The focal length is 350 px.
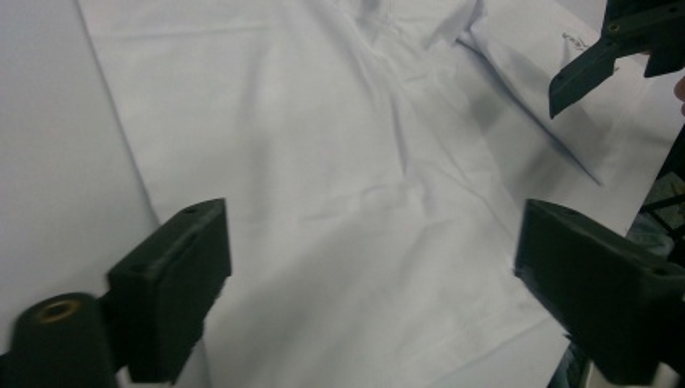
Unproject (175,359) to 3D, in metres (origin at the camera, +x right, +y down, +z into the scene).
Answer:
(-0.032, 0.032, 0.066)

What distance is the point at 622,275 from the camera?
65mm

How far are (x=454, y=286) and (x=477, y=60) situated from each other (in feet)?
0.637

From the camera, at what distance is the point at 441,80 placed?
0.262 metres

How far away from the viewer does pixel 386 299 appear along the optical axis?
17.4 centimetres

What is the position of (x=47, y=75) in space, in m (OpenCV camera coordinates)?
(-0.144, -0.058, 0.170)

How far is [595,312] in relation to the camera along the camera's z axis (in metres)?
0.070

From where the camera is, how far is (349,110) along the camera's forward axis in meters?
0.220

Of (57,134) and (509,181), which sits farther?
(509,181)

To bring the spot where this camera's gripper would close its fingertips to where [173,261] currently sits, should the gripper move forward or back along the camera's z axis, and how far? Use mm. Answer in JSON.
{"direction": "back", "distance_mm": 46}

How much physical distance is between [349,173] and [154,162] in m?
0.100

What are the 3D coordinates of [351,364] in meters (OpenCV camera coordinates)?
(0.004, 0.076, 0.155)

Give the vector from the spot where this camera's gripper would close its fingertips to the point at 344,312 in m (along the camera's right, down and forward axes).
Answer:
(-0.008, 0.048, 0.051)

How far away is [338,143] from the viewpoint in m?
0.207

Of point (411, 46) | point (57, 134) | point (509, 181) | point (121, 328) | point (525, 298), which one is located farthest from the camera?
point (411, 46)

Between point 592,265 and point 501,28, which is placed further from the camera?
point 501,28

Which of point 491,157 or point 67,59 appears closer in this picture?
point 67,59

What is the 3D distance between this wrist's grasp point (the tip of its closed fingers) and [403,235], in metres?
0.084

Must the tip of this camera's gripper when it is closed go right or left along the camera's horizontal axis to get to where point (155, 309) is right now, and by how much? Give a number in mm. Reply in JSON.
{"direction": "left", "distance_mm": 42}

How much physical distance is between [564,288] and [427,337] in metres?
0.106

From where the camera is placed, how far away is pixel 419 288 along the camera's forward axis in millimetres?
182

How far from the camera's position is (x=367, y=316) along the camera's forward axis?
167 millimetres

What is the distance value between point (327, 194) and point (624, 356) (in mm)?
143

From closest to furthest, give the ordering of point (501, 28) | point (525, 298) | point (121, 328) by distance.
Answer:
1. point (121, 328)
2. point (525, 298)
3. point (501, 28)

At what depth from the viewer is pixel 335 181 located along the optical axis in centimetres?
19.5

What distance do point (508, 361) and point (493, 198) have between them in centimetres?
9.7

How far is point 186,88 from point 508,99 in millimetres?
235
